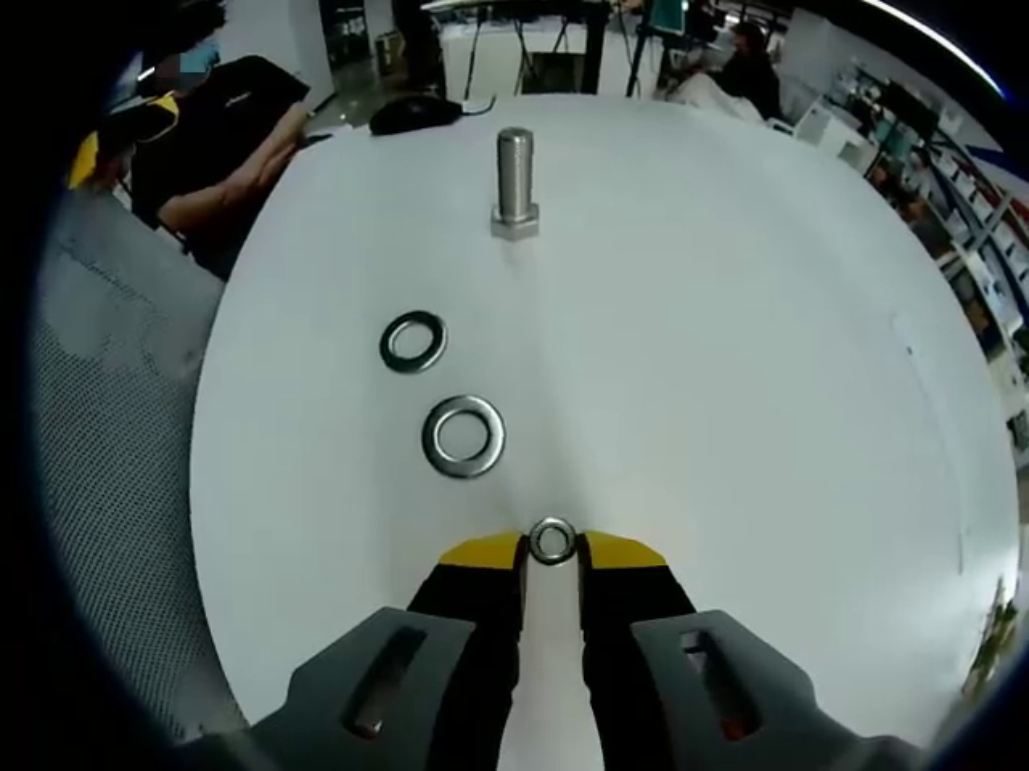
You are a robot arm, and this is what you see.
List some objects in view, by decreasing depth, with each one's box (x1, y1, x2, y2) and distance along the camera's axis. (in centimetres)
1. black computer mouse: [370, 95, 463, 135], 27.2 cm
2. silver hex bolt: [490, 127, 539, 241], 19.0 cm
3. metal washer: [379, 310, 447, 374], 16.2 cm
4. metal washer: [421, 395, 505, 479], 14.9 cm
5. metal washer: [529, 517, 576, 565], 12.8 cm

